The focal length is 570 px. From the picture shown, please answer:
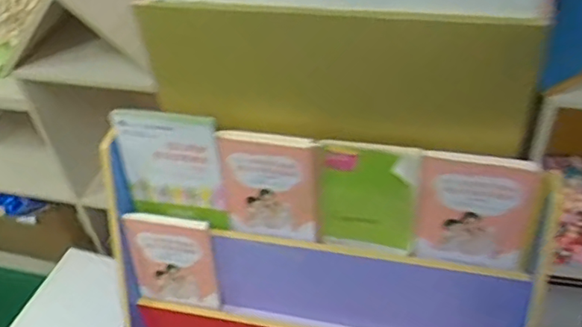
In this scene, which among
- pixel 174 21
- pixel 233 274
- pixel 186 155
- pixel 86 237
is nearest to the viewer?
pixel 174 21

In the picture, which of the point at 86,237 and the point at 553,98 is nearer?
the point at 553,98

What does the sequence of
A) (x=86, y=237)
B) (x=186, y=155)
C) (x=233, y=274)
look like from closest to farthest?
1. (x=186, y=155)
2. (x=233, y=274)
3. (x=86, y=237)

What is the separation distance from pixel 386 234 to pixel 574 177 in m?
0.600

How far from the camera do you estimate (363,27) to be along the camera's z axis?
86.5cm

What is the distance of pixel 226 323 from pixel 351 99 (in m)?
0.565

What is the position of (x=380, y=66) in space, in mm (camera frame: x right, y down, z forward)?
(152, -165, 960)

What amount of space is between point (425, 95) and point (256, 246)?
0.442 meters

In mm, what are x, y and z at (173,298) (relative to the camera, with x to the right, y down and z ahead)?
(-253, 290, 1223)

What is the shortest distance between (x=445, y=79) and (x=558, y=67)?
0.777 feet

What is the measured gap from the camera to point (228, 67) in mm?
1024

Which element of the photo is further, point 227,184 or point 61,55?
point 61,55

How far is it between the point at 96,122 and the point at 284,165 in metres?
0.552

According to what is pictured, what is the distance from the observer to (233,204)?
1111 mm

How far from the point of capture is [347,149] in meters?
0.977

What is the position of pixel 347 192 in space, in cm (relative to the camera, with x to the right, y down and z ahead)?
(10.3, 5.4, 103.9)

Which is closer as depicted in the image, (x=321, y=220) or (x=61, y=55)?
(x=321, y=220)

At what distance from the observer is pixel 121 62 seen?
1211mm

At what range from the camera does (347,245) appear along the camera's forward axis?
3.593 ft

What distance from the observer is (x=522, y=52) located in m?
0.907

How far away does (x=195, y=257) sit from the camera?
1168 millimetres

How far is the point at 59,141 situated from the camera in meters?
1.401

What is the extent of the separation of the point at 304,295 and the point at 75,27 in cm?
74.4
